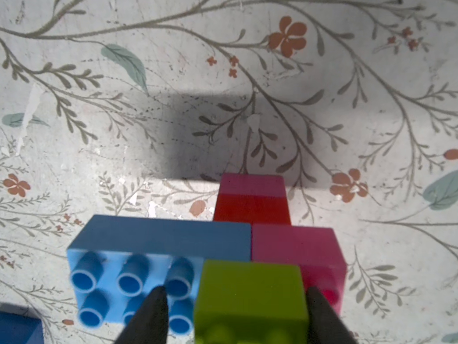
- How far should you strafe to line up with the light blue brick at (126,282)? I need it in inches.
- Left: 1.5 inches.
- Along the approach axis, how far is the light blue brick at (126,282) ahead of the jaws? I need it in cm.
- 0.6 centimeters.
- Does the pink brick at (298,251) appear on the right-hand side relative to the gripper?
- Yes.
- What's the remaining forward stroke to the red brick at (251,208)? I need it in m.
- 0.038 meters.
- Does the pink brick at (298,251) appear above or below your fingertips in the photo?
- Above.
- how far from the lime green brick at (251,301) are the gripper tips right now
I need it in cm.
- 1.5 centimeters.
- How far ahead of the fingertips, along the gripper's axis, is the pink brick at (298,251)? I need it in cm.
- 1.4 centimeters.
